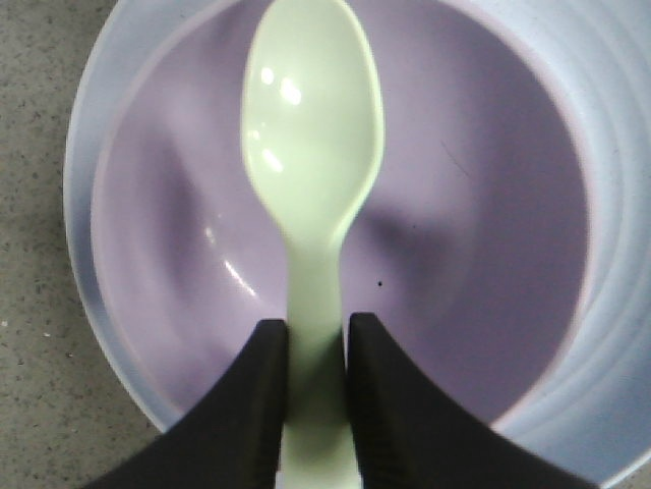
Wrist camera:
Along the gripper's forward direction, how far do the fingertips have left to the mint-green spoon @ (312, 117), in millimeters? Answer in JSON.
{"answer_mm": 23}
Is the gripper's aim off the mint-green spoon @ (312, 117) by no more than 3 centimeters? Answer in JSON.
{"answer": false}
